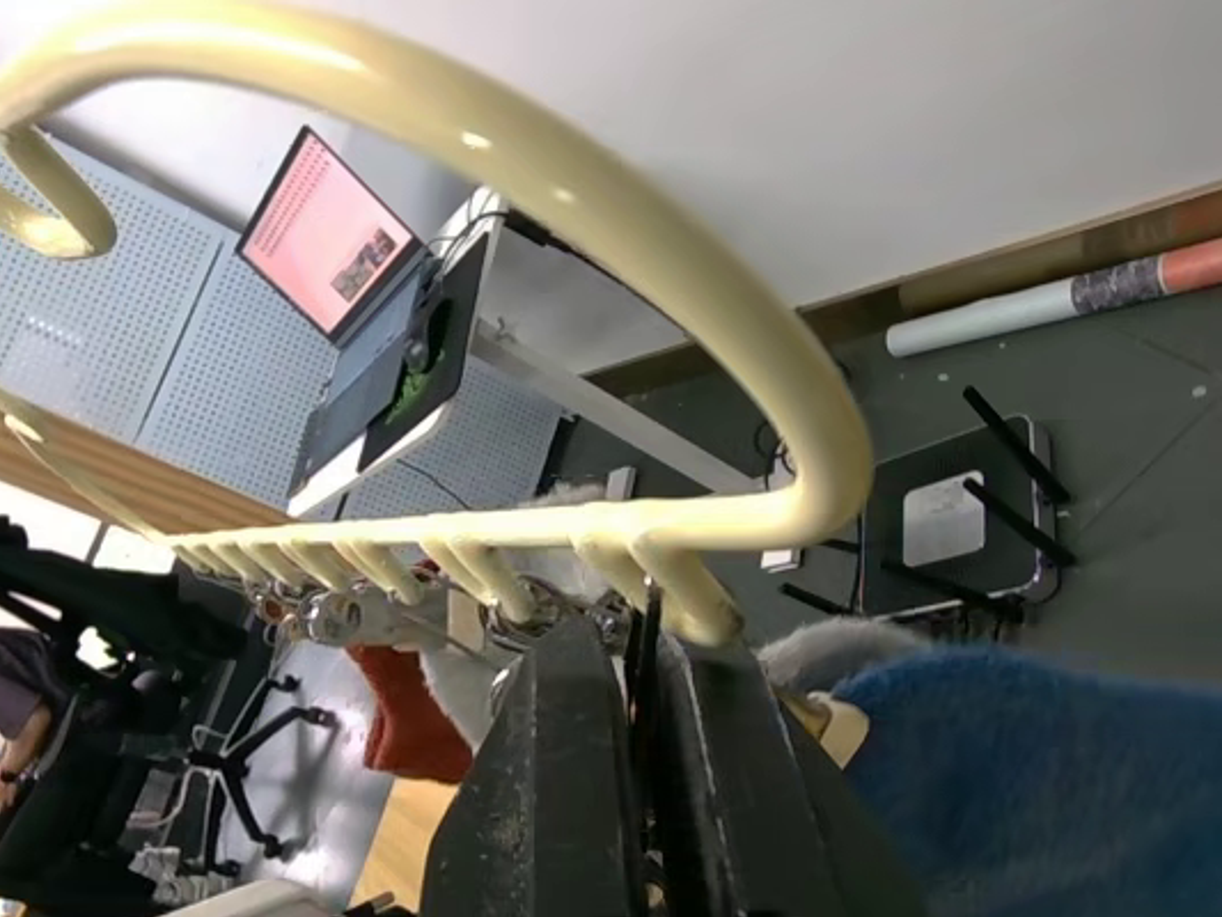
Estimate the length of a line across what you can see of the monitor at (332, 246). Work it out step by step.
True span: about 25.4 cm
Edges: (268, 186), (383, 295)
Span in the image = sqrt((383 - 268)^2 + (295 - 186)^2) = 158 px
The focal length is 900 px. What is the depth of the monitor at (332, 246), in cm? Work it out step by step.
Depth = focal length * true span / span in the image = 900 * 25.4 / 158 = 144.7 cm
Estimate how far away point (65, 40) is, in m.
0.079
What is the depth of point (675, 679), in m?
0.082
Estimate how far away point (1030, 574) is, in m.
1.077
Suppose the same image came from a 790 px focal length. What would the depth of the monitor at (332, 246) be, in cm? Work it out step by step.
Depth = focal length * true span / span in the image = 790 * 25.4 / 158 = 127.0 cm
